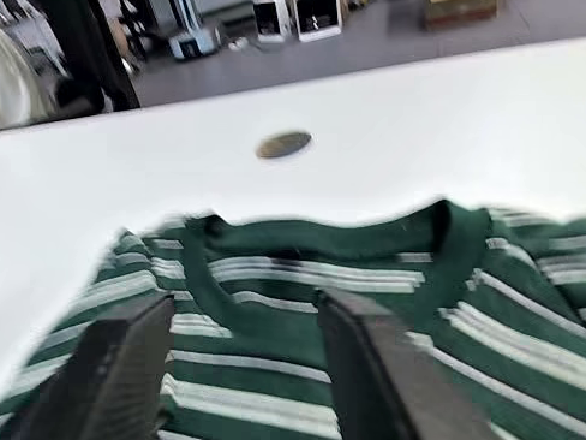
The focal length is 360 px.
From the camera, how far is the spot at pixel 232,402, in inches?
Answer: ~6.8 inches
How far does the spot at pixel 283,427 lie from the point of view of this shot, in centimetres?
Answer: ~16.0 centimetres
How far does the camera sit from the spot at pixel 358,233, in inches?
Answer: ~9.2 inches
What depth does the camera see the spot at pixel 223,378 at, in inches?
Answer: ~7.3 inches
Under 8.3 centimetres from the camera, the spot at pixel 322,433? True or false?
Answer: false
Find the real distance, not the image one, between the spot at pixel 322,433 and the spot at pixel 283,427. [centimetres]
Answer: ~1.8 centimetres
